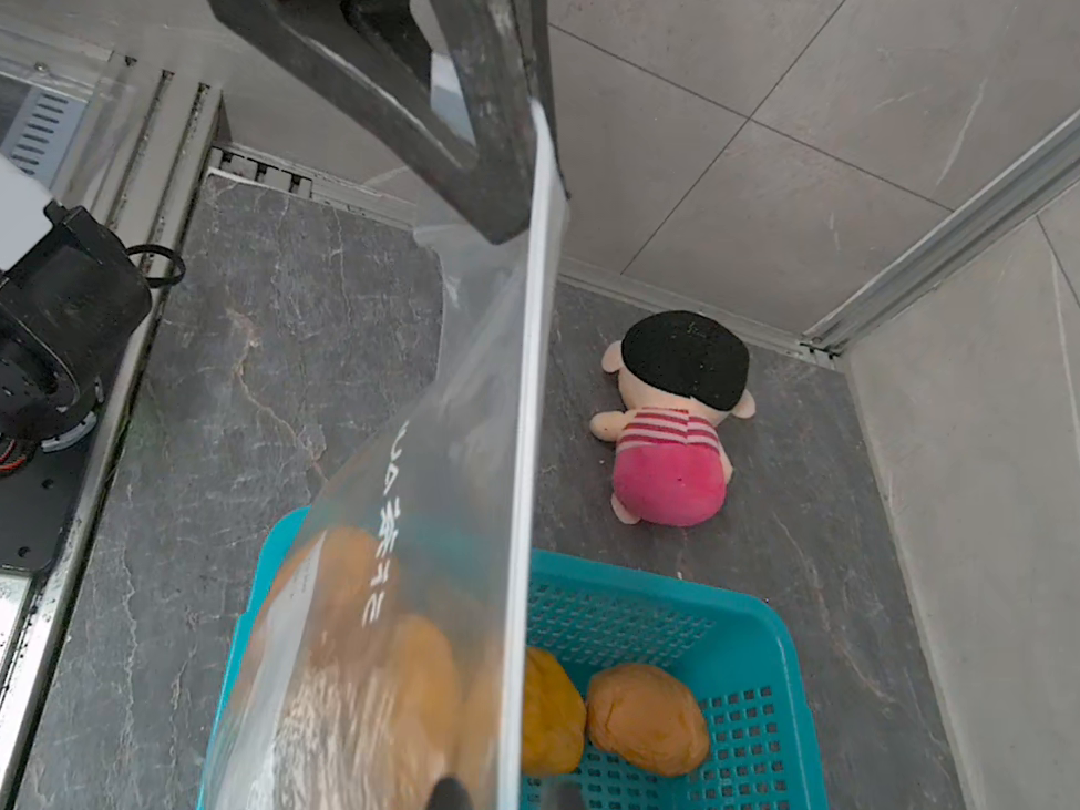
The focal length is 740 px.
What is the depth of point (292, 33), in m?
0.152
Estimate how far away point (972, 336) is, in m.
0.761
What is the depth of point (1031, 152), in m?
0.709
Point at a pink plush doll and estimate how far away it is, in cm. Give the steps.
Position in the image: (680, 359)
Opposite edges: (651, 522), (693, 313)
Span in the image = √((693 − 651)² + (522 − 313)²) = 213 px
True span ≈ 17.4 cm
Depth = focal length × true span / span in the image = 740 × 17.4 / 213 = 60.5 cm
